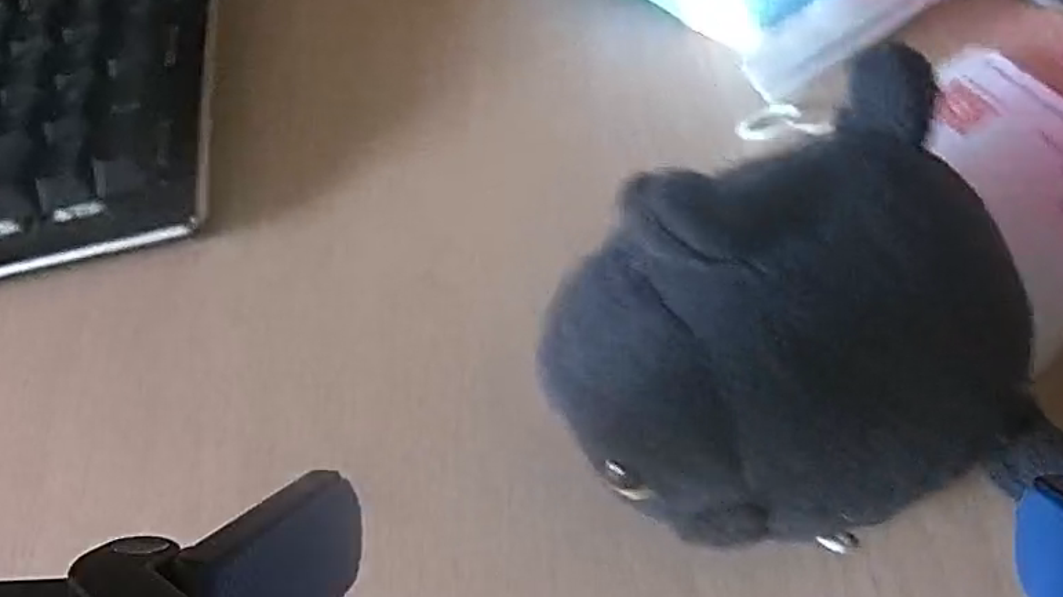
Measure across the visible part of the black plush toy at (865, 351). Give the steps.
Physical span ≈ 7.8 cm
Edges: (605, 478), (1018, 277)
Span in pixels = sqrt((1018 - 605)^2 + (478 - 277)^2) = 459 px
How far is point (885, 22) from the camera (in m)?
0.279
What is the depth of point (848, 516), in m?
0.171
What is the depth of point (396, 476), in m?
0.209
